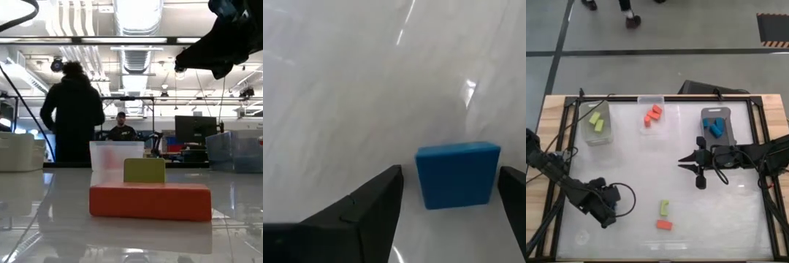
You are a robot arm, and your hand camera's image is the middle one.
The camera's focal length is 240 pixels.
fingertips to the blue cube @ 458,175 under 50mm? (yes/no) yes
